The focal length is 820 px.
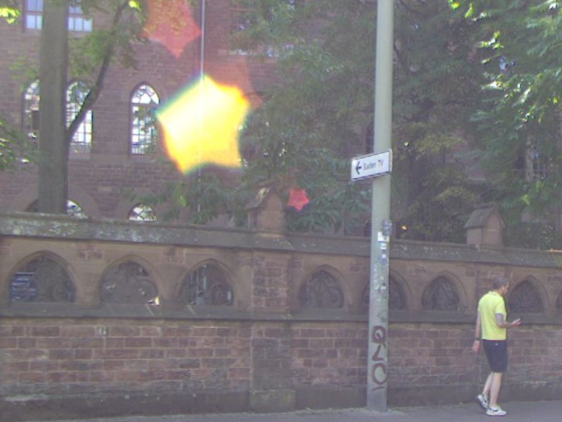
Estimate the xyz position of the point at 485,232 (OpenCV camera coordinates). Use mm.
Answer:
(3054, 297, 12071)

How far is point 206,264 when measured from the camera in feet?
34.3

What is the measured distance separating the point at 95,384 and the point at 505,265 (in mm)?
6188

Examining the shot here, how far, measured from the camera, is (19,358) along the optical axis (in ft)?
30.8

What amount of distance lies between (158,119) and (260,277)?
19.2 metres

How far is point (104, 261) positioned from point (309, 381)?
295 cm

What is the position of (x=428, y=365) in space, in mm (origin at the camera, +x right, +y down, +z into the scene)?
(2118, 2122, 11509)

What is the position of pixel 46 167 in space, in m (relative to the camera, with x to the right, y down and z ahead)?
(-4.51, -0.78, 16.93)

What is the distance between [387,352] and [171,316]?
123 inches

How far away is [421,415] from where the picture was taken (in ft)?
32.7

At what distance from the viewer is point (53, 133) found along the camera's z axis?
1696 cm

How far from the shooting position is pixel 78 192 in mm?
28827

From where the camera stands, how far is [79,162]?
2888cm

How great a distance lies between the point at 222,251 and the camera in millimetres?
10418

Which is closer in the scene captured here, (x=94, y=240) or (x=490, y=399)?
(x=94, y=240)

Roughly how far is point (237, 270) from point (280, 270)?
536mm

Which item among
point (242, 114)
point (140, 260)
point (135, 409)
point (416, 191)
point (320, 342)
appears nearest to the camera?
point (135, 409)

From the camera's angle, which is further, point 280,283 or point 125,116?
point 125,116

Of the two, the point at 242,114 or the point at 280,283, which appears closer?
the point at 280,283

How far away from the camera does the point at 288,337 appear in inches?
420

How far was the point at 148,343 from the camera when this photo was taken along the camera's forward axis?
9957mm

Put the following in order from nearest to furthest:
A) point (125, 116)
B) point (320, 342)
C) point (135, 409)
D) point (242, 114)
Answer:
point (135, 409)
point (320, 342)
point (242, 114)
point (125, 116)

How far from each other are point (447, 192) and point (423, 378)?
9325 millimetres
